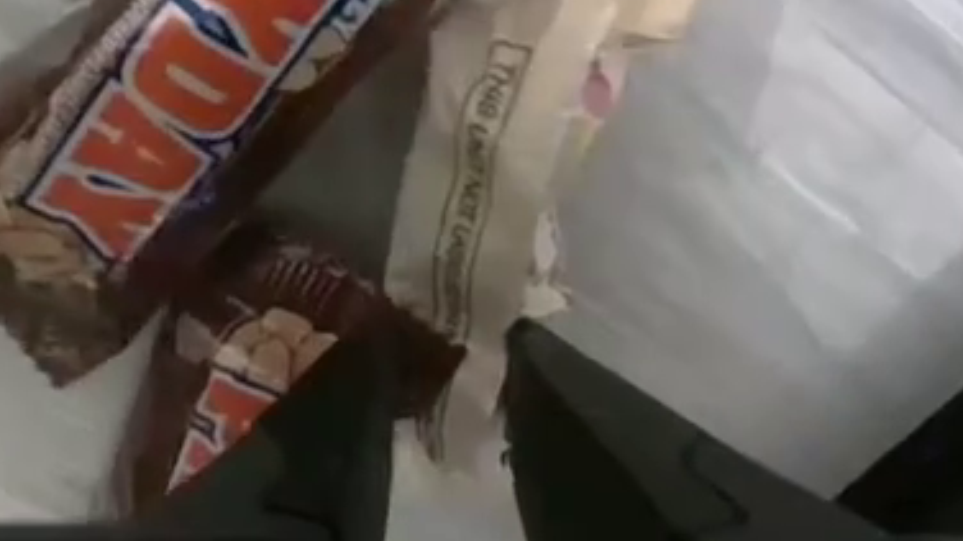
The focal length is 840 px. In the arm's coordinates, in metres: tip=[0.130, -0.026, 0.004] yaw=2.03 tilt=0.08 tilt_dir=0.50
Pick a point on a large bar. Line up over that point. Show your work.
Large bar: pixel (224, 52)
Going straight down, the gripper lands at: (452, 352)
Gap right in the image: about -0.025 m
Gap up in the image: about 0.042 m
Image right, in the arm's axes = (cos(yaw), sin(yaw)) = (cos(2.03), sin(2.03)) = (-0.443, 0.896)
Image up, in the arm's axes = (-sin(yaw), cos(yaw)) = (-0.896, -0.443)
Move = gap right * image right + gap up * image up = -0.025 * (-0.443, 0.896) + 0.042 * (-0.896, -0.443) = (-0.027, -0.041) m
New position = tip + move = (0.130, -0.026) + (-0.027, -0.041) = (0.103, -0.067) m
Length of the move = sqrt((-0.027)^2 + (-0.041)^2) = 0.049 m
Lined up to begin with (within 0.02 m)? 0.049 >= 0.02, so no
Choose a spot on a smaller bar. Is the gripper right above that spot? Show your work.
Smaller bar: pixel (234, 388)
Going straight down, the gripper lands at: (452, 352)
Gap right in the image: about -0.026 m
Gap up in the image: about 0.002 m
Image right, in the arm's axes = (cos(yaw), sin(yaw)) = (cos(2.03), sin(2.03)) = (-0.443, 0.896)
Image up, in the arm's axes = (-sin(yaw), cos(yaw)) = (-0.896, -0.443)
Move = gap right * image right + gap up * image up = -0.026 * (-0.443, 0.896) + 0.002 * (-0.896, -0.443) = (0.010, -0.024) m
New position = tip + move = (0.130, -0.026) + (0.010, -0.024) = (0.140, -0.050) m
Length of the move = sqrt(0.010^2 + (-0.024)^2) = 0.026 m
Lined up (within 0.02 m)? 0.026 >= 0.02, so no
